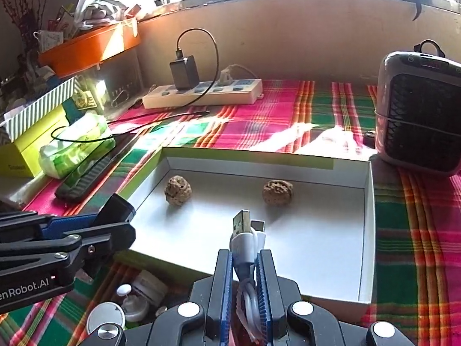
<question>how far is it the small heater seen at x=427, y=100 to the walnut seen at x=177, y=191
Give it in centimeters. Leave out the unit.</question>
<answer>27.2</answer>
<question>Width across the walnut seen at x=177, y=191, please. Give it in centimeters. Leave out the unit.</question>
<answer>2.9</answer>
<question>At what distance from the camera does the small heater appear, in centimeters? Leave out the unit.</question>
<answer>20.3</answer>
<question>What's the range from the camera to the walnut seen at x=177, y=191, in centimeters? Leave out the unit.</question>
<answer>26.3</answer>
